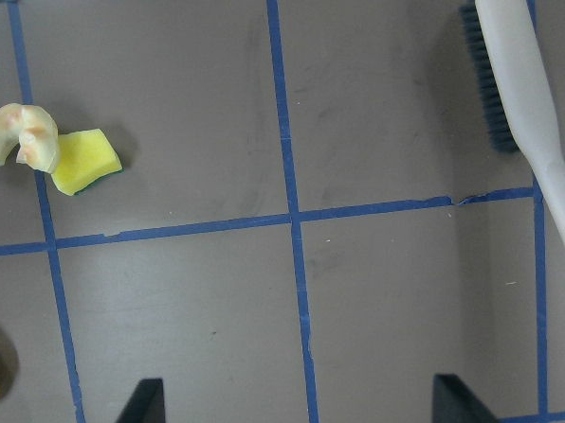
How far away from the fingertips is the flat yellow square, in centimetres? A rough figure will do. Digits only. 33
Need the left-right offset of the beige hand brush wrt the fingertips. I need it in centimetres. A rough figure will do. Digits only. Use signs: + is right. 21
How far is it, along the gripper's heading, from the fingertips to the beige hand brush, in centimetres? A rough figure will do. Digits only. 22
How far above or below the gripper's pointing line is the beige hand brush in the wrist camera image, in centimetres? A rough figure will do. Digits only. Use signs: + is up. 14
